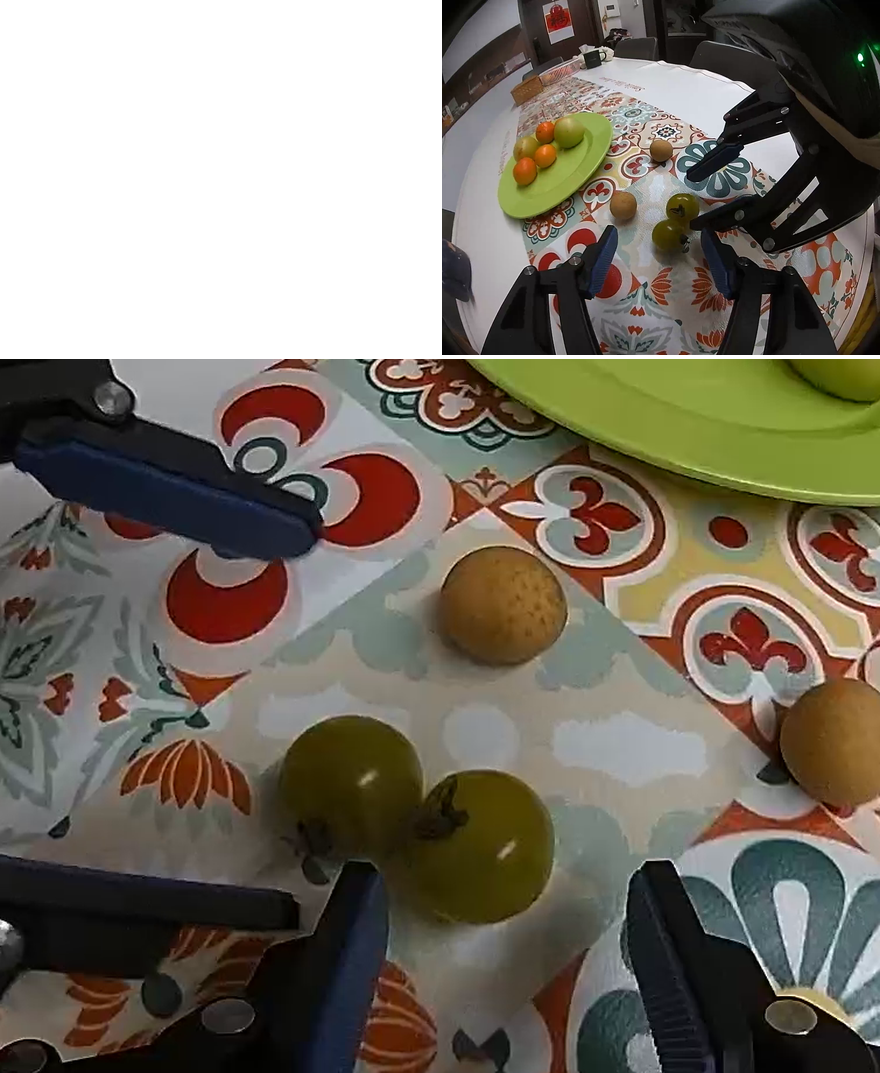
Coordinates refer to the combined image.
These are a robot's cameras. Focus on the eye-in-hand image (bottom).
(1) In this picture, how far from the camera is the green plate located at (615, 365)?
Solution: about 8.1 inches
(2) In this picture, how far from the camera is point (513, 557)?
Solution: about 6.1 inches
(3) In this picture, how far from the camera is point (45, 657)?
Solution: about 6.9 inches
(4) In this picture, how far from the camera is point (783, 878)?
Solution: about 5.6 inches
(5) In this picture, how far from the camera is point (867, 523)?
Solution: about 7.2 inches
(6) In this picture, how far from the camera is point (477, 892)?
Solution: about 4.9 inches
